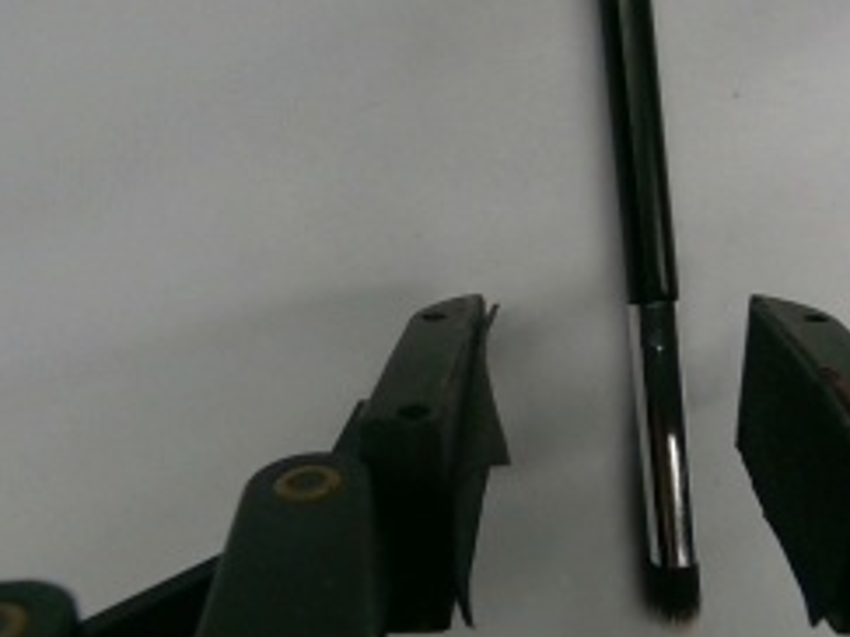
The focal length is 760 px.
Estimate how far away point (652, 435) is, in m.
0.116
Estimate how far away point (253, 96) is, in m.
0.105
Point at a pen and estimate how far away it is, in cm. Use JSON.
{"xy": [659, 365], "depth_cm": 11.4}
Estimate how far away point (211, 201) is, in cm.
10.6
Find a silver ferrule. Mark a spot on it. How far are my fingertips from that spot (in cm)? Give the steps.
Where the fingertips would meet: at (607, 373), depth ≈ 11.4 cm
Silver ferrule: at (652, 316), depth ≈ 11.3 cm
Forward = object depth - fingertip depth = 11.3 - 11.4 = -0.1 cm
Right of the fingertips ≈ 0.7 cm
Down from the fingertips ≈ -0.8 cm
Distance = sqrt(forward^2 + right^2 + down^2) = sqrt((-0.1)^2 + 0.7^2 + (-0.8)^2) = 1.1 cm
